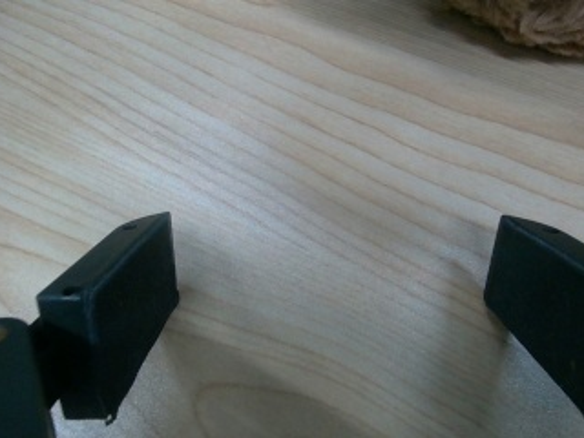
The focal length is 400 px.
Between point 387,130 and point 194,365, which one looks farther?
point 387,130

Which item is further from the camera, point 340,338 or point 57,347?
point 340,338

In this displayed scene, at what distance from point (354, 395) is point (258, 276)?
0.038 metres

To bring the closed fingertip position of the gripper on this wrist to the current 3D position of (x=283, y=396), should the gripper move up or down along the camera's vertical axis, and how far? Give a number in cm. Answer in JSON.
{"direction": "down", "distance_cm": 3.3}

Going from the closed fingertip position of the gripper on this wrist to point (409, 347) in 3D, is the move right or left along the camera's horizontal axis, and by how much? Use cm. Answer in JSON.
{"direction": "right", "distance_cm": 2.0}

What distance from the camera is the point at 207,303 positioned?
0.103m

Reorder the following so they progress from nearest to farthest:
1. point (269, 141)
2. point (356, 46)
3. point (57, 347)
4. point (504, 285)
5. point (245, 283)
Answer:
1. point (57, 347)
2. point (504, 285)
3. point (245, 283)
4. point (269, 141)
5. point (356, 46)

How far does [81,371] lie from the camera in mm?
63

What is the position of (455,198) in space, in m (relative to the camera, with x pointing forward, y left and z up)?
(0.117, -0.048, 0.006)

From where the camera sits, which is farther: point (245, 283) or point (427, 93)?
point (427, 93)

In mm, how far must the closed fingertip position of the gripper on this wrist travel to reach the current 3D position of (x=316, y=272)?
9

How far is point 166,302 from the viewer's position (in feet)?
0.302

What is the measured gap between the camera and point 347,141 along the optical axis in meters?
0.126

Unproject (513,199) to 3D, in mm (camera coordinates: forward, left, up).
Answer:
(116, -65, 6)

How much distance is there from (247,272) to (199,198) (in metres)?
0.028

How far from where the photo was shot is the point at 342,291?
10.4 cm

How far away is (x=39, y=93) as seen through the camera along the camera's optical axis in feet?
0.445

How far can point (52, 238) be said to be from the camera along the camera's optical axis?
4.37 inches

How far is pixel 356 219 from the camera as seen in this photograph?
11.4cm

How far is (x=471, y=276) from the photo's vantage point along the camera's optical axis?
0.347ft

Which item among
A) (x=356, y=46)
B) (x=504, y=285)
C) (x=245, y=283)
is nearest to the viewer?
(x=504, y=285)

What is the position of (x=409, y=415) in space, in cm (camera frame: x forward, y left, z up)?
(9.0, -2.7, -4.5)

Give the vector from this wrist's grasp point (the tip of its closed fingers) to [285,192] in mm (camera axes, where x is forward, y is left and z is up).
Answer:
(5, 10, 16)

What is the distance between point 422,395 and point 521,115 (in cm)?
9.6

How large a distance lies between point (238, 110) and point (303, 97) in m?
0.023

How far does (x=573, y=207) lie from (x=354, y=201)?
6.4cm

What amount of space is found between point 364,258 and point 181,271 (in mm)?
50
